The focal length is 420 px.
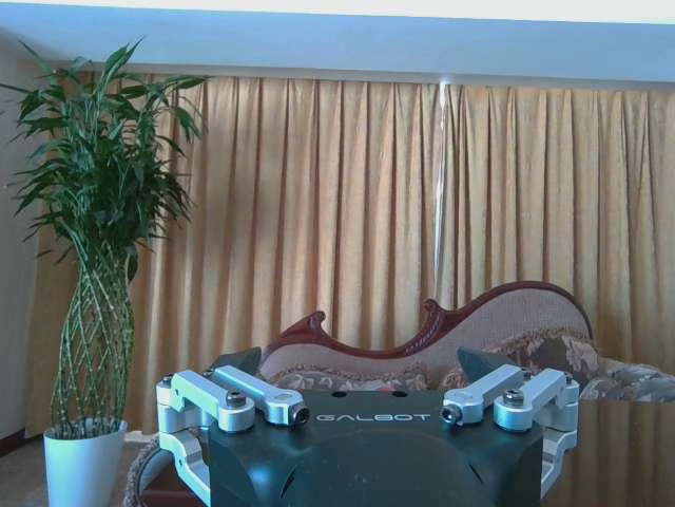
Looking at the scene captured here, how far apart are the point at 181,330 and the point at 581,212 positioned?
2624mm

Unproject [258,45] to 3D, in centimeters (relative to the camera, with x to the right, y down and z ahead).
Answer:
(-42.6, -112.3, 217.3)

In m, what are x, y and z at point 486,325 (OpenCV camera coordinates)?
(0.711, 0.323, 1.999)

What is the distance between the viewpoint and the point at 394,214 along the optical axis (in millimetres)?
2626

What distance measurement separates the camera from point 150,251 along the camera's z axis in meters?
2.580

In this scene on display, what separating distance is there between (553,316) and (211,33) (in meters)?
2.179

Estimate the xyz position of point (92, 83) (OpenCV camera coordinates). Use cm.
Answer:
(-152.0, -107.5, 252.1)

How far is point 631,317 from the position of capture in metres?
2.564

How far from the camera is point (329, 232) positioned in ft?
8.520

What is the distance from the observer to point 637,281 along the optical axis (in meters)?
2.609

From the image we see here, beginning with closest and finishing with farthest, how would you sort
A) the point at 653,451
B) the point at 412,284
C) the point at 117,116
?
the point at 653,451 → the point at 117,116 → the point at 412,284

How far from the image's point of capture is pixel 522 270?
2629 mm

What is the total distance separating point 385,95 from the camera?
104.86 inches

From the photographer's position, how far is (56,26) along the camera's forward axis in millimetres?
2043

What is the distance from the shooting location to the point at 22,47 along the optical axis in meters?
2.285

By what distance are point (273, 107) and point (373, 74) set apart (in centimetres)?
66.5

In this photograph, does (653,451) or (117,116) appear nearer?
(653,451)

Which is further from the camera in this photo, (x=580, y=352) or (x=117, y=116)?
(x=117, y=116)

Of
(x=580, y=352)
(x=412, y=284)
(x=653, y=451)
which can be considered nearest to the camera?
(x=653, y=451)

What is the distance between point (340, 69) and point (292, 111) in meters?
0.422

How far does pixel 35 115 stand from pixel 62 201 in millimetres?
958

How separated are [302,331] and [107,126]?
1.489 meters

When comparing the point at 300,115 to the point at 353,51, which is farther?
the point at 300,115
